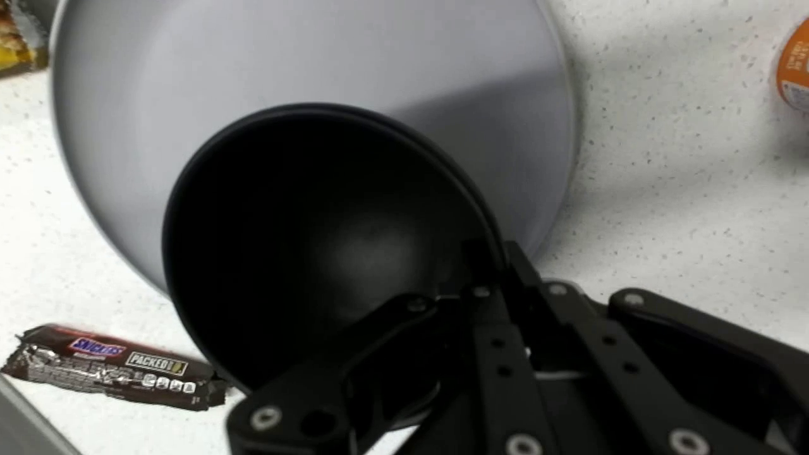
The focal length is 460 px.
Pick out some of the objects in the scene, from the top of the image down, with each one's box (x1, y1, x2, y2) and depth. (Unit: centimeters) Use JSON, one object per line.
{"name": "gray plate", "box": [51, 0, 576, 290], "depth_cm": 23.4}
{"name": "yellow snack package", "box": [0, 0, 48, 76], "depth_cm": 20.7}
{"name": "brown snickers bar", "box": [0, 324, 227, 410], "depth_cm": 29.9}

